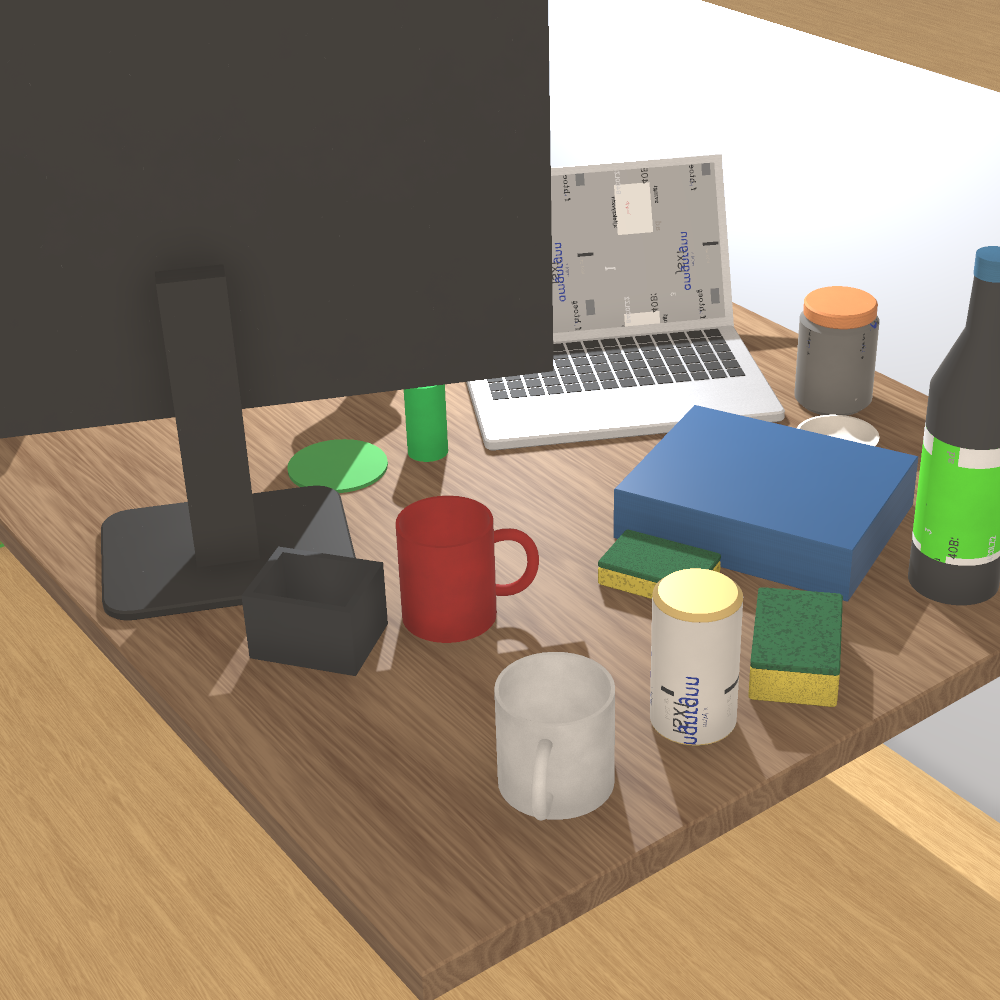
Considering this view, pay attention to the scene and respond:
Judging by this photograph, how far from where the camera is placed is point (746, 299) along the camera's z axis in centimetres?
222.9

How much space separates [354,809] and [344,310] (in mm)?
428

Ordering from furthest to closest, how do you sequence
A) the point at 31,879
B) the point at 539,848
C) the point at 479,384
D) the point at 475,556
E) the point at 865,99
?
the point at 31,879 → the point at 865,99 → the point at 479,384 → the point at 475,556 → the point at 539,848

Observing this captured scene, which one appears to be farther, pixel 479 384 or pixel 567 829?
pixel 479 384

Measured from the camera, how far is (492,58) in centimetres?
135.3

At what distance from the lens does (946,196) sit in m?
1.90

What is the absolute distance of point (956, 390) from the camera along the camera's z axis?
1.35m

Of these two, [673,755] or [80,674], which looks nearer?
[673,755]

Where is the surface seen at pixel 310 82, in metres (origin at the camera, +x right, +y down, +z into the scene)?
(-0.147, -0.323, 1.334)

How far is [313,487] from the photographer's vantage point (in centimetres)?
161.5

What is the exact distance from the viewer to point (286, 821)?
1239 millimetres

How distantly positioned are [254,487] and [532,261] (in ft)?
1.22

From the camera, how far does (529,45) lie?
135.4cm

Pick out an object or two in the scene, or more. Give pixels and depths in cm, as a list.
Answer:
- bin (315, 623): 136.6 cm
- sponge (649, 562): 146.5 cm

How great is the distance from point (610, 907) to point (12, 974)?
70.4 centimetres

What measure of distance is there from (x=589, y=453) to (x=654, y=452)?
118mm

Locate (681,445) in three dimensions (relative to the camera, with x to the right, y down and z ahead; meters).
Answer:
(0.166, -0.050, 1.578)

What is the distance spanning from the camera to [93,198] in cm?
134.6
